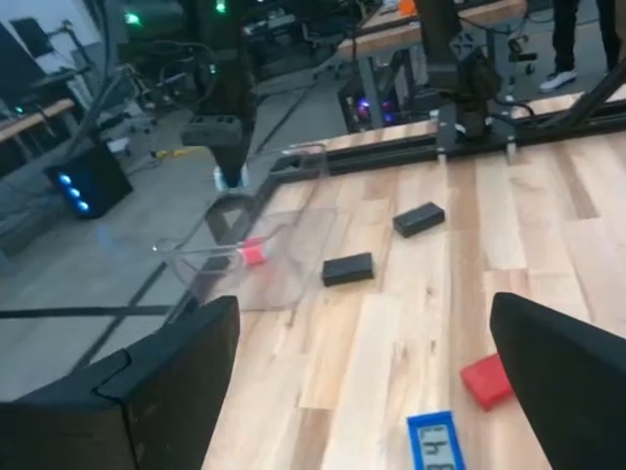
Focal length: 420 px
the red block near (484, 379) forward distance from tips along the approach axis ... 185 mm
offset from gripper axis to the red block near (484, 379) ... right: 112 mm / down: 167 mm
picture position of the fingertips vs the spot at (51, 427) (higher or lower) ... higher
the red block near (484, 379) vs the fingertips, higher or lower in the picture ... lower
